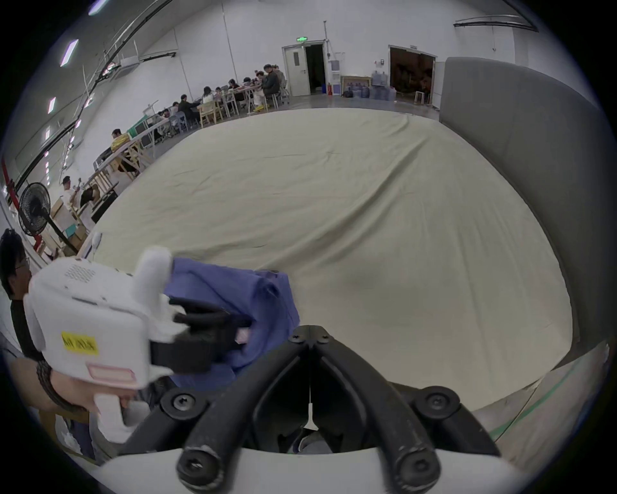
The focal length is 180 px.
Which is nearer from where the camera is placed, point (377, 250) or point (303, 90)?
point (377, 250)

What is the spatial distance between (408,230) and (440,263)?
3.20 inches

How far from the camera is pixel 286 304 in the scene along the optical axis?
0.225 meters

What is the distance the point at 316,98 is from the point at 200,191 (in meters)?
6.263

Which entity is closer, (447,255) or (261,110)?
(447,255)

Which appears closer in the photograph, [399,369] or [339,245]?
[399,369]

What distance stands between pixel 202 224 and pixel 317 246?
0.866ft

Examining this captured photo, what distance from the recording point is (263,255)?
0.946 feet

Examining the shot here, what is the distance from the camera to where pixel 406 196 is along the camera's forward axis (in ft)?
1.135

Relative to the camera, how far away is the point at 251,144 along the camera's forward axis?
2.096 ft

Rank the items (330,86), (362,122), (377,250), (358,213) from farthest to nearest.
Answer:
(330,86) > (362,122) > (358,213) > (377,250)

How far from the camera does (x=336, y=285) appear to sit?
0.245 metres

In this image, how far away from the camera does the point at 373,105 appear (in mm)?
3586

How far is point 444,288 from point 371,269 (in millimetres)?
120

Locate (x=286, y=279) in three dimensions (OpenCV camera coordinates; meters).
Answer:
(-0.030, 0.044, 0.244)

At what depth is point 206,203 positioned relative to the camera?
1.351ft

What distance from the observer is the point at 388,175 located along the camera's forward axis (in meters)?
0.399

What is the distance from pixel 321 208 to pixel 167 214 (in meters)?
0.433

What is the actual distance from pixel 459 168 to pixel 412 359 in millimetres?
587

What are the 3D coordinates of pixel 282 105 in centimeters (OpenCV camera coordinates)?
(-74.3, -405.0, 417.1)

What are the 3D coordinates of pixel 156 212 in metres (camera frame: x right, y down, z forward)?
(-0.475, -0.107, 0.435)

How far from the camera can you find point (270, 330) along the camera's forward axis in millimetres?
206

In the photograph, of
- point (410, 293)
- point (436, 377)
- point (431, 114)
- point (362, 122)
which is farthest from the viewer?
point (431, 114)
